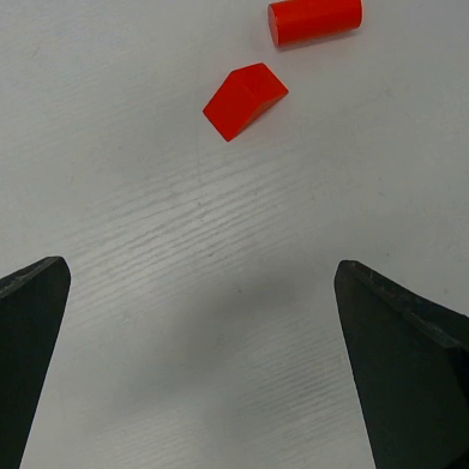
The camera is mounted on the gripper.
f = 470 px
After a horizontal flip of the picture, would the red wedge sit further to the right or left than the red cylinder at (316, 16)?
right

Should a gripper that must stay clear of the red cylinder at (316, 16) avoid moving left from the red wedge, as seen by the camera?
no

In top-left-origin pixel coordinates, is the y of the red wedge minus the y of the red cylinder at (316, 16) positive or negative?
positive

